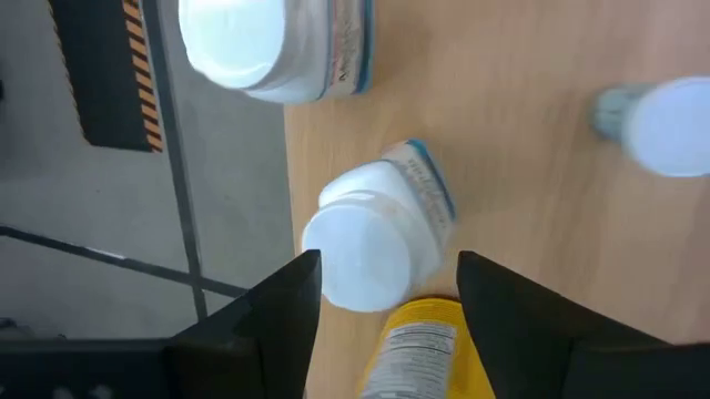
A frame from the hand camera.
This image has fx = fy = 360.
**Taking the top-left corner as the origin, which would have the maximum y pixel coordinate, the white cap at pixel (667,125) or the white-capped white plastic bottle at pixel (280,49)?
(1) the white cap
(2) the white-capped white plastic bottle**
1

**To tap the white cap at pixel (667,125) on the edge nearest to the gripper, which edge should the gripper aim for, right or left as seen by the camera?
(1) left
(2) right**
1

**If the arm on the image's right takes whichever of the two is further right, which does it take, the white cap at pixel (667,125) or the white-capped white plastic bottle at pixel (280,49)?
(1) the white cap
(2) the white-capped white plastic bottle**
1

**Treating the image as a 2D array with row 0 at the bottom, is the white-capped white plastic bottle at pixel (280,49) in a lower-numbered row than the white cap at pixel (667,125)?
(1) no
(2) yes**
1

